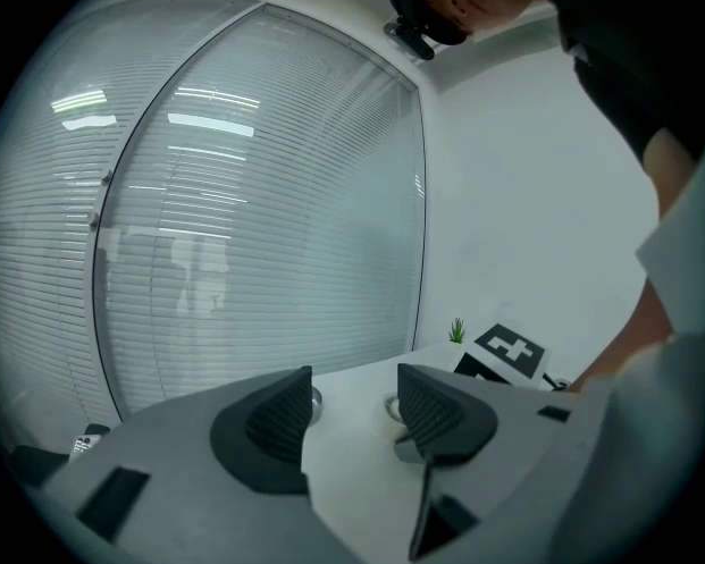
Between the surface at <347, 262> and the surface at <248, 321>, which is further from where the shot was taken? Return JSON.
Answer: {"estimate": "surface at <347, 262>"}
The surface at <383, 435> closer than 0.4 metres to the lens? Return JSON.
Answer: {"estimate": true}
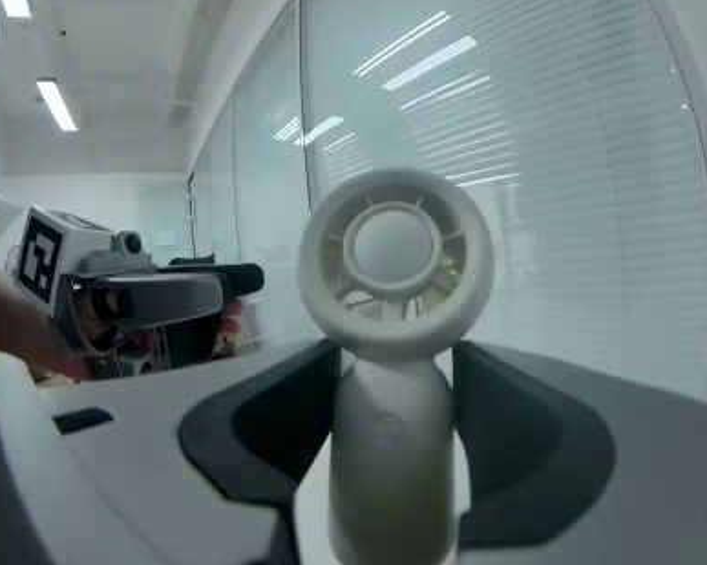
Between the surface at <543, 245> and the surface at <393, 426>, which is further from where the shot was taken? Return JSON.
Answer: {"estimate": "surface at <543, 245>"}
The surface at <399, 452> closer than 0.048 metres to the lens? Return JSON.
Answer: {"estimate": false}
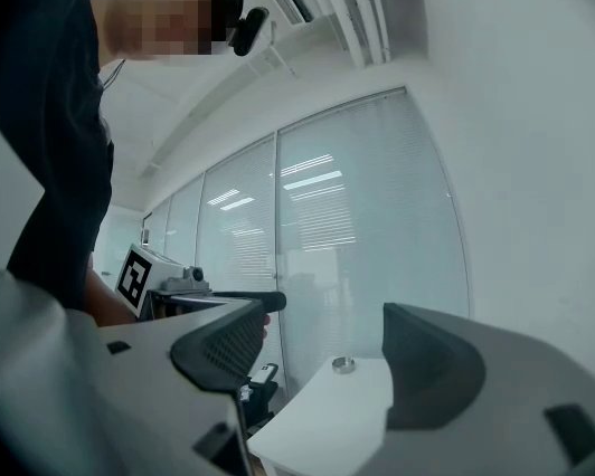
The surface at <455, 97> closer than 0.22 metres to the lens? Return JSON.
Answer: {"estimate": false}
